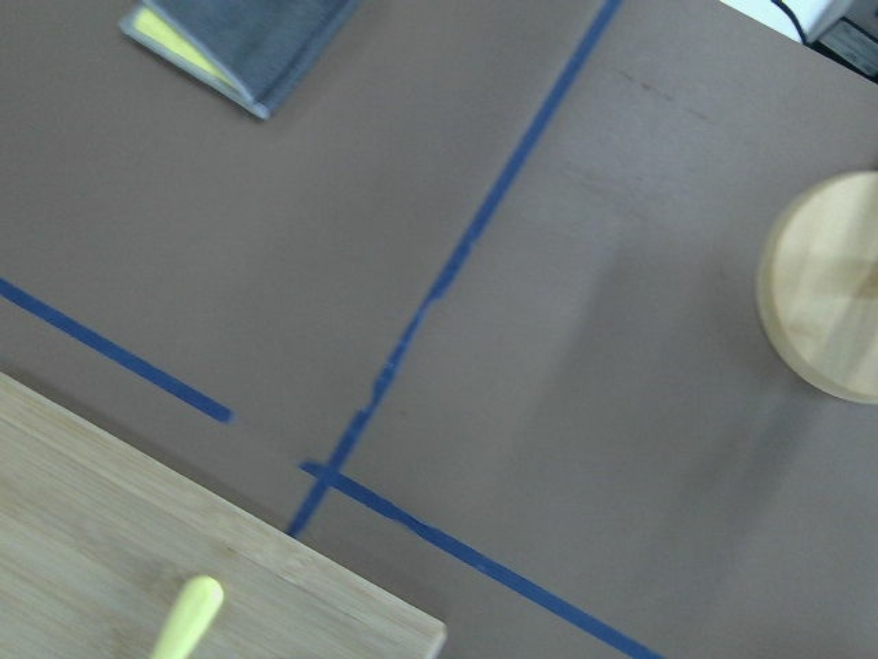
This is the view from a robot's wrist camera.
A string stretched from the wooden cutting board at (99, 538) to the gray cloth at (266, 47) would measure 313 millimetres.
